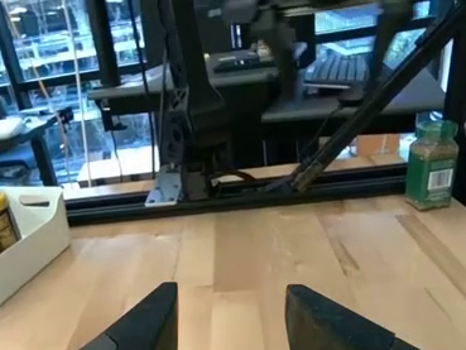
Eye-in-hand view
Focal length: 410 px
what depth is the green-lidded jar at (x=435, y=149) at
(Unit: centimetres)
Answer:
Estimated at 50 centimetres.
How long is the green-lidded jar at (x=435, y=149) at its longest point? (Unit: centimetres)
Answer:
close to 11 centimetres
